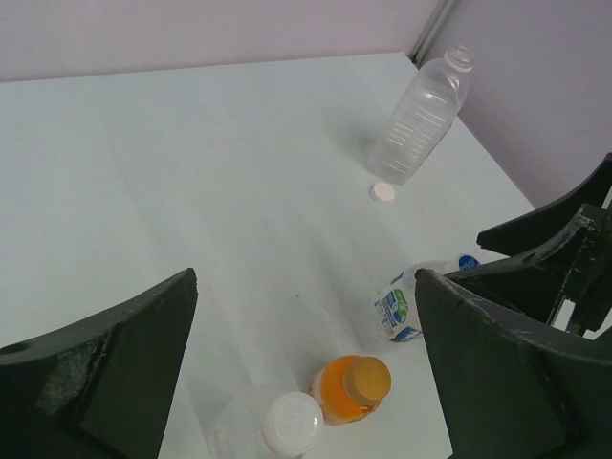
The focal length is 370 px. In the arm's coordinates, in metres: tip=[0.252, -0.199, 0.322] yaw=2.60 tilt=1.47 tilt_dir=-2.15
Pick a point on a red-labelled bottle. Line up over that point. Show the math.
Red-labelled bottle: pixel (338, 393)
Going straight down, the gripper lands at: (229, 404)
Gap right in the picture: about 0.096 m
Gap up in the picture: about 0.001 m
Picture right, in the arm's axes = (cos(yaw), sin(yaw)) = (cos(2.60), sin(2.60)) = (-0.857, 0.516)
Picture up, in the arm's axes = (-sin(yaw), cos(yaw)) = (-0.516, -0.857)
Move = gap right * picture right + gap up * picture up = 0.096 * (-0.857, 0.516) + 0.001 * (-0.516, -0.857) = (-0.083, 0.049) m
Target = tip + move = (0.252, -0.199) + (-0.083, 0.049) = (0.169, -0.150) m
Distance to move = sqrt((-0.083)^2 + 0.049^2) = 0.096 m
Lined up to begin with (within 0.02 m)? 0.096 >= 0.02, so no
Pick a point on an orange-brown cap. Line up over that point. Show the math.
Orange-brown cap: pixel (367, 380)
Going straight down, the gripper lands at: (229, 404)
Gap right in the picture: about 0.114 m
Gap up in the picture: about 0.008 m
Picture right, in the arm's axes = (cos(yaw), sin(yaw)) = (cos(2.60), sin(2.60)) = (-0.857, 0.516)
Picture up, in the arm's axes = (-sin(yaw), cos(yaw)) = (-0.516, -0.857)
Move = gap right * picture right + gap up * picture up = 0.114 * (-0.857, 0.516) + 0.008 * (-0.516, -0.857) = (-0.102, 0.052) m
Target = tip + move = (0.252, -0.199) + (-0.102, 0.052) = (0.150, -0.147) m
Distance to move = sqrt((-0.102)^2 + 0.052^2) = 0.114 m
Lined up to begin with (within 0.02 m)? 0.114 >= 0.02, so no
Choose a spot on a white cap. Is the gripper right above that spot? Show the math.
White cap: pixel (293, 423)
Going straight down, the gripper lands at: (229, 404)
Gap right in the picture: about 0.019 m
Gap up in the picture: about -0.042 m
Picture right, in the arm's axes = (cos(yaw), sin(yaw)) = (cos(2.60), sin(2.60)) = (-0.857, 0.516)
Picture up, in the arm's axes = (-sin(yaw), cos(yaw)) = (-0.516, -0.857)
Move = gap right * picture right + gap up * picture up = 0.019 * (-0.857, 0.516) + (-0.042) * (-0.516, -0.857) = (0.005, 0.046) m
Target = tip + move = (0.252, -0.199) + (0.005, 0.046) = (0.257, -0.153) m
Distance to move = sqrt(0.005^2 + 0.046^2) = 0.046 m
Lined up (within 0.02 m)? 0.046 >= 0.02, so no
